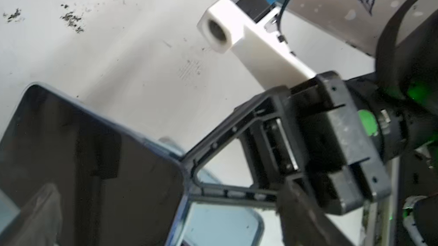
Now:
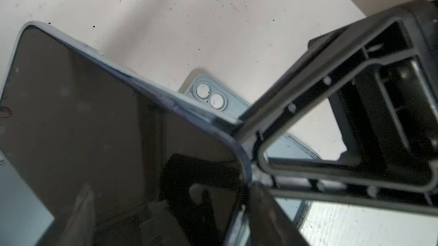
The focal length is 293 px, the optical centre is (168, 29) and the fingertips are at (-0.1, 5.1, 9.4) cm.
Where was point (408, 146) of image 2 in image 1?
[277, 170]
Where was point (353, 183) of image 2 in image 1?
[248, 191]
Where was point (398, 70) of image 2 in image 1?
[271, 124]
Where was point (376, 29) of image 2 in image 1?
[260, 100]
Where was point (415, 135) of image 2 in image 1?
[280, 163]
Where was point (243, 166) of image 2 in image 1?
[185, 178]
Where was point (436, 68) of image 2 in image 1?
[289, 123]
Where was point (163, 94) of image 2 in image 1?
[138, 135]
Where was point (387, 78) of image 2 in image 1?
[267, 129]
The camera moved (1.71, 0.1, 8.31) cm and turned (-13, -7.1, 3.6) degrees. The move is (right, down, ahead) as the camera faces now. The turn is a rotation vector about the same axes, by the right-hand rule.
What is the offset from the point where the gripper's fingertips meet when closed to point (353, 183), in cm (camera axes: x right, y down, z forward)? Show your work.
Match in image 1: (248, 191)
Lens distortion: small
With the camera's turn undone = (248, 191) rotated by (13, 7.1, -3.6) degrees = (287, 111)
Shift in y = 111 - 183 = -72 px
Pixels from centre = 111 - 29 = 82 px
Depth = (focal length * move down - pixels from centre * move ahead) / shift = (293 * 0.1 - 82 * 8.31) / (-72) = (29.3 - 681.42) / (-72) = -652.12 / (-72) = 9.1 cm
Right of the camera ≈ 5.8 cm
Down from the camera ≈ 4.5 cm
From the fingertips = (right, down, depth) - fingertips = (5.8, 4.5, 9.1) - (-0.1, 5.1, 9.4) = (5.9, -0.6, -0.3) cm
Between the fingers? no
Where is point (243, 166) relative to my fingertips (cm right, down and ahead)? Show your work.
Match in image 1: (185, 178)
Lens distortion: small, but non-square pixels can throw off triangulation
Estimated depth ≈ 10.0 cm
Right of the camera ≈ 2.6 cm
Down from the camera ≈ 4.4 cm
From the fingertips = (right, down, depth) - fingertips = (2.6, 4.4, 10.0) - (-0.1, 5.1, 9.4) = (2.7, -0.7, 0.6) cm
Between the fingers? maybe
